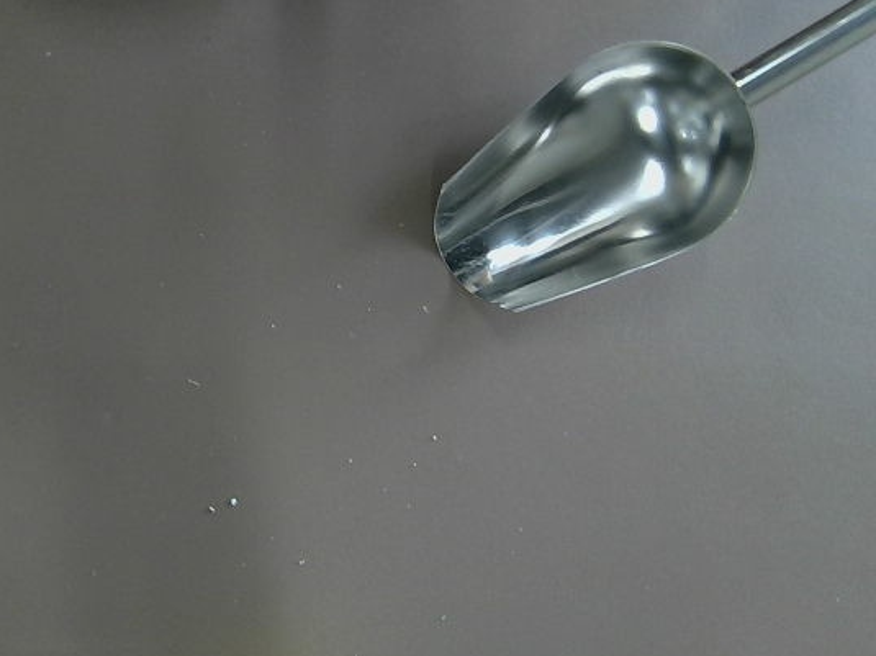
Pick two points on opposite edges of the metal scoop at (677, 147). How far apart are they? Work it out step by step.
True size ~ 9.4 cm
Edge pixels: (601, 53), (730, 213)
Apparent size = sqrt((730 - 601)**2 + (213 - 53)**2) = 206 px
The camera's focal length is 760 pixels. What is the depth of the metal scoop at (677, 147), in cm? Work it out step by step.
Distance = focal length * true size / apparent size = 760 * 9.4 / 206 = 34.7 cm
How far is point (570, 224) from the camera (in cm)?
35.7
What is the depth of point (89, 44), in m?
0.373
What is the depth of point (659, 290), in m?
0.382
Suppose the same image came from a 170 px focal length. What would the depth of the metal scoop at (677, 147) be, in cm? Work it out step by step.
Distance = focal length * true size / apparent size = 170 * 9.4 / 206 = 7.8 cm
